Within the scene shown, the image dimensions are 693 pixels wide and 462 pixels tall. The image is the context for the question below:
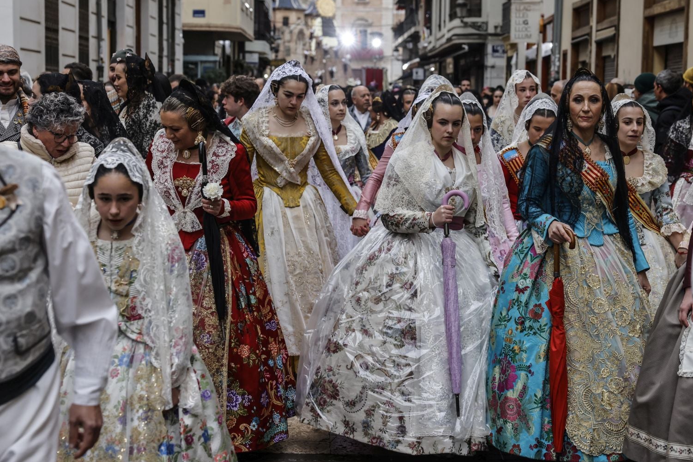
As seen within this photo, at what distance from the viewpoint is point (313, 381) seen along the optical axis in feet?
19.6

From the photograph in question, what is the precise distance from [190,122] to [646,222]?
2813mm

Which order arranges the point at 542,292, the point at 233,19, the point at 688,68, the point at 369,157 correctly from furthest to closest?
the point at 233,19 > the point at 688,68 > the point at 369,157 > the point at 542,292

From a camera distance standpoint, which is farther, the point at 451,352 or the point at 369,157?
the point at 369,157

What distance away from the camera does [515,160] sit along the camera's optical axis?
716 centimetres

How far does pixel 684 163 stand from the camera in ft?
25.0

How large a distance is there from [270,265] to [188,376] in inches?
117

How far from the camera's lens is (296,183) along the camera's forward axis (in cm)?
739

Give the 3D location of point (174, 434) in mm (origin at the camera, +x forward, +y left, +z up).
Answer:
(4191, 679, -804)

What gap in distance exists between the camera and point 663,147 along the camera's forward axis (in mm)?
8454

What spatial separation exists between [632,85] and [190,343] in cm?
1235

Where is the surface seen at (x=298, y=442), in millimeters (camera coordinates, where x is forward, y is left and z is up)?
(6249, 286, -1252)

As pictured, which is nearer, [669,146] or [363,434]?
[363,434]

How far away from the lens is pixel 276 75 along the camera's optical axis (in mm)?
7368

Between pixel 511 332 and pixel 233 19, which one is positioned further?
pixel 233 19

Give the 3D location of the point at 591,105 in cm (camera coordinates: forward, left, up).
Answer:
(554, -130, 67)

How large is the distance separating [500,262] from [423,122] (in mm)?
1237

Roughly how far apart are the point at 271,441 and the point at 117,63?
3690 millimetres

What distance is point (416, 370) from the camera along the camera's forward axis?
5618 millimetres

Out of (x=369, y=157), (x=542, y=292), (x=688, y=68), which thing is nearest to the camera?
(x=542, y=292)

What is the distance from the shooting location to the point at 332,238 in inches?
299

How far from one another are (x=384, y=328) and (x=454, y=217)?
30.6 inches

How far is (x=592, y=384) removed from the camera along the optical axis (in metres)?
5.39
